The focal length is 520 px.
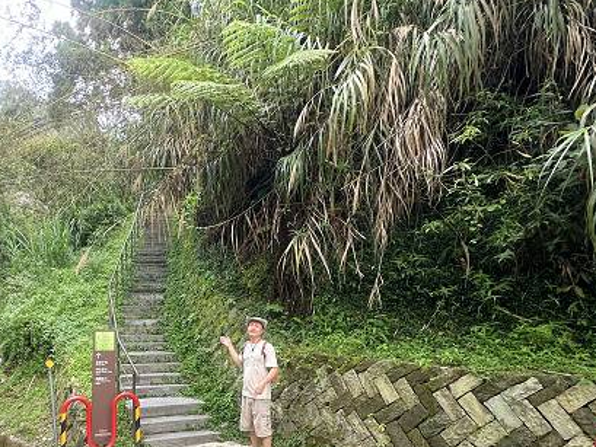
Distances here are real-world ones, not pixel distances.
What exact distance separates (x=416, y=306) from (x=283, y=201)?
6.63 ft

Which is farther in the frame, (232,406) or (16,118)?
(16,118)

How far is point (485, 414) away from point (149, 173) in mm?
5929

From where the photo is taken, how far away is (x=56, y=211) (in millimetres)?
10571

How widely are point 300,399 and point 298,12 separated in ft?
13.9

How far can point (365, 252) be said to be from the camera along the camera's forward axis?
6.31 m

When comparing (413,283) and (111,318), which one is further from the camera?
(111,318)

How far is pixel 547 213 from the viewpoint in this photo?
5.32 metres

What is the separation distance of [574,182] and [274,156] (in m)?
3.29

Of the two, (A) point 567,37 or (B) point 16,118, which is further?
(B) point 16,118

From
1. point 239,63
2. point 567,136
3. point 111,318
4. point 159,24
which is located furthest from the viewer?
point 159,24

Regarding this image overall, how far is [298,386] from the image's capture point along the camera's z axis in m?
5.89

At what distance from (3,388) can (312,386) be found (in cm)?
596

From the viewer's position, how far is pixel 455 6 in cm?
570

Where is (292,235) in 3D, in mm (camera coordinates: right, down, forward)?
(-124, 173, 6752)

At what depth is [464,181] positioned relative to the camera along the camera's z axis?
5.72 m

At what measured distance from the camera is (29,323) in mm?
8471

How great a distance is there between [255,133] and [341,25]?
5.00 ft

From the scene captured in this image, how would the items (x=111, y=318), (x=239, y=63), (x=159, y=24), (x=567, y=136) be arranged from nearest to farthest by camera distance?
(x=567, y=136) → (x=239, y=63) → (x=111, y=318) → (x=159, y=24)

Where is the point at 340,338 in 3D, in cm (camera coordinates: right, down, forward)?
(44, 134, 607)

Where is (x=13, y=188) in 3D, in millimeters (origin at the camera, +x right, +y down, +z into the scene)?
(-6077, -775, 10436)

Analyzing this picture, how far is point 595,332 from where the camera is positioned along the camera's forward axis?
5.14 meters

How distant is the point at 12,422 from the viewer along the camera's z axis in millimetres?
6598
